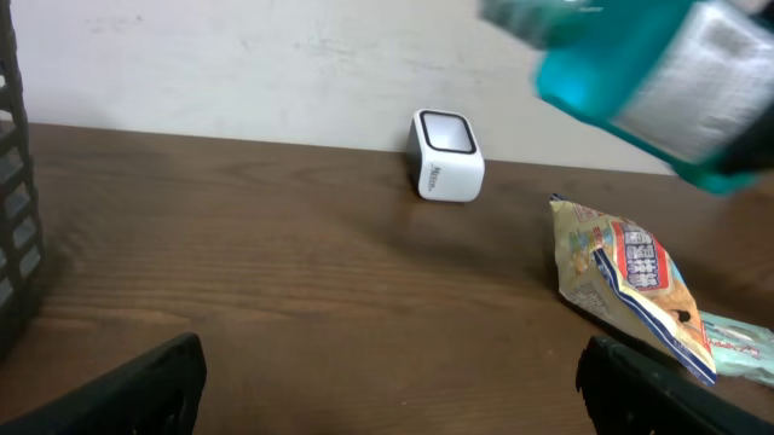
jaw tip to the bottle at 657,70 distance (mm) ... 181
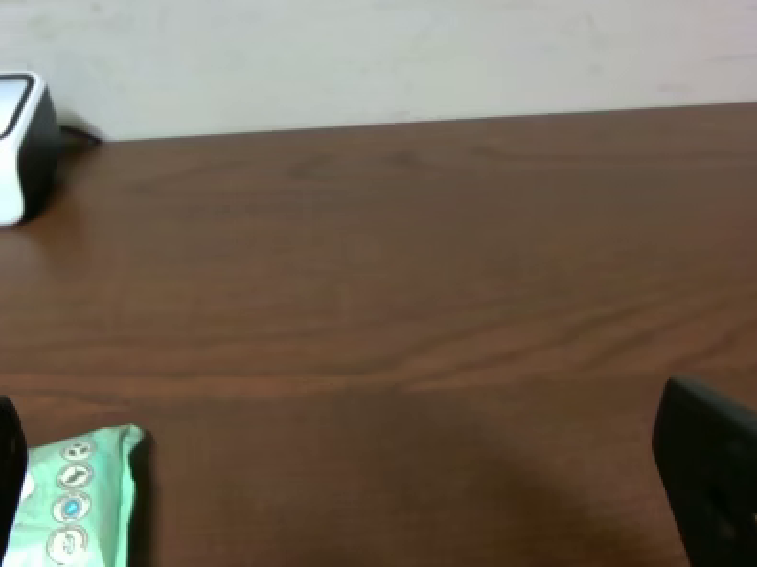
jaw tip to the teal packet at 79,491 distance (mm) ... 192
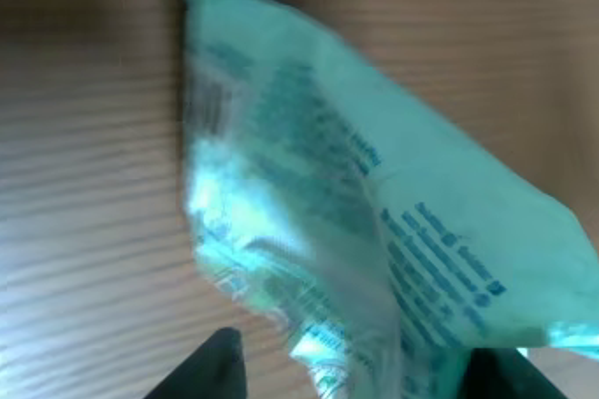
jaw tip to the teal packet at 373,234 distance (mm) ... 22
